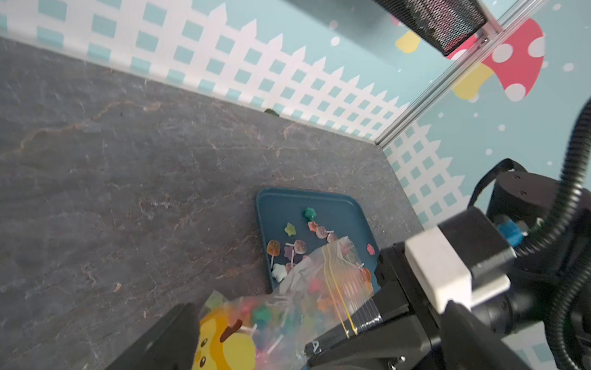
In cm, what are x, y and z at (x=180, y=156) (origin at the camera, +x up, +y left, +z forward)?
(4.3, 17.9, 45.5)

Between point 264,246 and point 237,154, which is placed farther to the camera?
point 237,154

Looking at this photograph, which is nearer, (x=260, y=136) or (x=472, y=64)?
(x=260, y=136)

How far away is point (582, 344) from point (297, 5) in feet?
1.879

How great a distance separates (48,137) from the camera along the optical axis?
36.5cm

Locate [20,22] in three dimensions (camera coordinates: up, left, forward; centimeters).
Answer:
(22.1, 39.6, 42.2)

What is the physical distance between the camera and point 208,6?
0.473m

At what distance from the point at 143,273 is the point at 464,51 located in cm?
86.7

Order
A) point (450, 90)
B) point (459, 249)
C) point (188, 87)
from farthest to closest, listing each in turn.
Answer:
point (450, 90), point (188, 87), point (459, 249)

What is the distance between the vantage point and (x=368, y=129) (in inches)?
36.23

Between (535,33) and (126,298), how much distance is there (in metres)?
0.938

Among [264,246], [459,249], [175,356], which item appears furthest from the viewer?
[264,246]

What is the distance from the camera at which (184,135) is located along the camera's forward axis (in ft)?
1.579

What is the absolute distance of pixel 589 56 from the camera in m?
0.540

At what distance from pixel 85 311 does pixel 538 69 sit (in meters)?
0.924

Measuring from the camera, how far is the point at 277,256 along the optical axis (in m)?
0.450

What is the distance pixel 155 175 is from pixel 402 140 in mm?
745

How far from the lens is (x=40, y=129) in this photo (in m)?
0.363

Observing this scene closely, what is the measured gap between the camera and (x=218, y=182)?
1.541 feet

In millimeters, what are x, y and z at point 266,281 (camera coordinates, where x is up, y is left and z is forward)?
(-128, 39, 423)

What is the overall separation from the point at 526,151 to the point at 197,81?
0.771 meters

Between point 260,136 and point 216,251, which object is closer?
point 216,251

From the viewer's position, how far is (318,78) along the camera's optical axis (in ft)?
2.216
